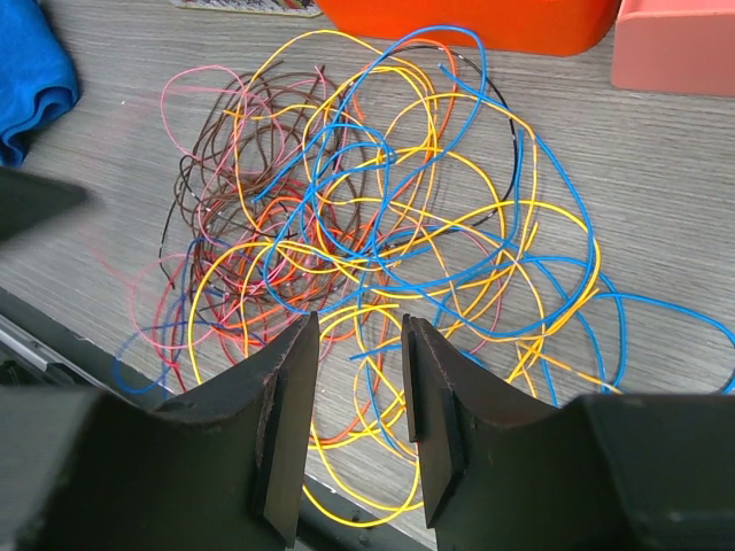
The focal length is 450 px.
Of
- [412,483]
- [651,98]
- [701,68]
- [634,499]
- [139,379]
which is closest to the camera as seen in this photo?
[634,499]

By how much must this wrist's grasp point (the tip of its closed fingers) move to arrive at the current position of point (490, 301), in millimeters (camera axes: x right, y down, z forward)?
(71, -3, 103)

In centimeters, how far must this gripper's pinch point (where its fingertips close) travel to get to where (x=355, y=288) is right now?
13.9

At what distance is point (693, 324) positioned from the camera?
0.215 meters

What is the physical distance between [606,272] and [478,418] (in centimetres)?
20.1

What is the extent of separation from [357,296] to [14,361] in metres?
0.382

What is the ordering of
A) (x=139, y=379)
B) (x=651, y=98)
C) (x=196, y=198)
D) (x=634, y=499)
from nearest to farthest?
1. (x=634, y=499)
2. (x=651, y=98)
3. (x=196, y=198)
4. (x=139, y=379)

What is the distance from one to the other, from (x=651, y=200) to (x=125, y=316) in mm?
395

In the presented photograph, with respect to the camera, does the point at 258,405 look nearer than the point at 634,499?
No

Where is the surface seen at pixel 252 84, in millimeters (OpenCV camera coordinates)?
(-90, -147, 344)

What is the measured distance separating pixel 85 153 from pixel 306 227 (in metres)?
0.276

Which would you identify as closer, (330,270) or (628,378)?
(628,378)

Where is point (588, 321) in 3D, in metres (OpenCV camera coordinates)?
(0.115, 0.025, 0.234)

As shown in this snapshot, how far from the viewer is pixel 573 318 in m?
0.237

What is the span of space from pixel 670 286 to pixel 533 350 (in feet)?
0.239

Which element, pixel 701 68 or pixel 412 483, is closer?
pixel 701 68

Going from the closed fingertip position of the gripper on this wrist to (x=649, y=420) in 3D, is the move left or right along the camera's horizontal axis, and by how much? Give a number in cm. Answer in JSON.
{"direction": "right", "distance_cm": 2.4}

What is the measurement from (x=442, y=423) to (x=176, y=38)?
423 mm

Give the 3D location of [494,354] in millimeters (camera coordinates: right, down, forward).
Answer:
(70, 45, 253)

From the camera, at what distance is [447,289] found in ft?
0.864

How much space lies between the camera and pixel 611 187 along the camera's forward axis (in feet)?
0.770

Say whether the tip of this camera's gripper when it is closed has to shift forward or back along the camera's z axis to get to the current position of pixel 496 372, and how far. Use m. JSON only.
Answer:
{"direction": "forward", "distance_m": 0.103}

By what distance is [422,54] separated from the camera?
0.285m

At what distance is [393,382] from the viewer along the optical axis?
0.276 meters

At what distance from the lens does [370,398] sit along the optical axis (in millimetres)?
282

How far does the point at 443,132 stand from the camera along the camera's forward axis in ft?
0.904

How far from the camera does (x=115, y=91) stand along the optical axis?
415 millimetres
